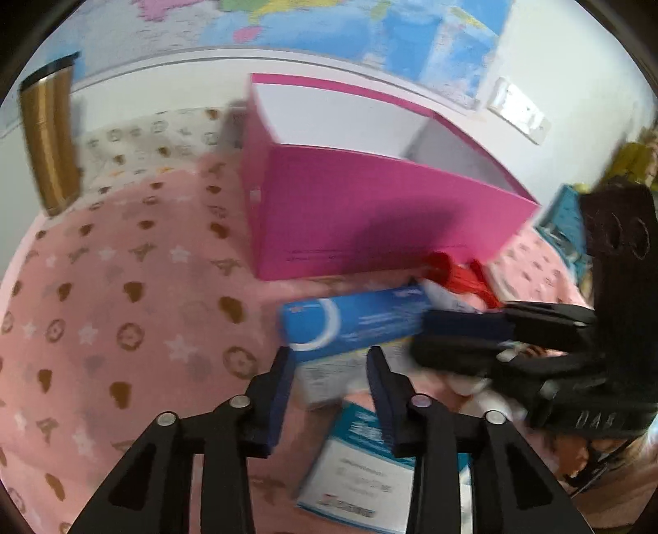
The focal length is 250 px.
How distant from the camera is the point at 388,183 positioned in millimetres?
151

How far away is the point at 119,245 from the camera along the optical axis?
0.163 meters

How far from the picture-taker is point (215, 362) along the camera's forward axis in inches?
5.35

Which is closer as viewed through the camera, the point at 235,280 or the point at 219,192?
the point at 235,280

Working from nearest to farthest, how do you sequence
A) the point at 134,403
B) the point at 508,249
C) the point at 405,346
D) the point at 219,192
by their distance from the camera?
the point at 134,403 → the point at 405,346 → the point at 219,192 → the point at 508,249

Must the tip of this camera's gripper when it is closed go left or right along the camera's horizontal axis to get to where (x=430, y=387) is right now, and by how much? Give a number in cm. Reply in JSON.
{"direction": "right", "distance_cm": 7.1}

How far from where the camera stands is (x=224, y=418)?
2.61 inches

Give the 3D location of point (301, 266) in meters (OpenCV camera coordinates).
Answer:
(-0.021, -0.014, 0.184)

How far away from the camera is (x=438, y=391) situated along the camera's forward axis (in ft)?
0.517

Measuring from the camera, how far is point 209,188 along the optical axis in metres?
0.233

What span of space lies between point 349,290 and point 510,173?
0.814 feet

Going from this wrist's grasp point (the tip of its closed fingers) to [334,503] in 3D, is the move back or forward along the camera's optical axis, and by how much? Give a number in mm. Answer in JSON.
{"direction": "back", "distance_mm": 38}

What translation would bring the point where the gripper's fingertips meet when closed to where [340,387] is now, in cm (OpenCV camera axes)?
(0.6, 2.2, 0.3)

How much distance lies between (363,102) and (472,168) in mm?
179

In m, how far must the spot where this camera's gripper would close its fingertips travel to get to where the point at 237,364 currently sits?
0.057

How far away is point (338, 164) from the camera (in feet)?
0.428

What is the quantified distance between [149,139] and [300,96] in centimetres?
21.5

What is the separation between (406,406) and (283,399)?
4.4 centimetres

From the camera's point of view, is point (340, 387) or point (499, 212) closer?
point (340, 387)

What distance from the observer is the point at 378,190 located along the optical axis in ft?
0.505

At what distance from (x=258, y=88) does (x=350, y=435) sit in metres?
0.366

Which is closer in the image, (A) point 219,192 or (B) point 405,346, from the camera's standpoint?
(B) point 405,346

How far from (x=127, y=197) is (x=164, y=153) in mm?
98

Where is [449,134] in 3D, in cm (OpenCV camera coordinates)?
(17.7, -22.7, 29.7)

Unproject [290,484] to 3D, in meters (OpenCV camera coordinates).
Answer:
(-0.021, 0.105, 0.104)

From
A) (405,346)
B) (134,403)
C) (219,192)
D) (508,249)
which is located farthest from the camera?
(508,249)

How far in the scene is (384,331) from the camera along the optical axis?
159mm
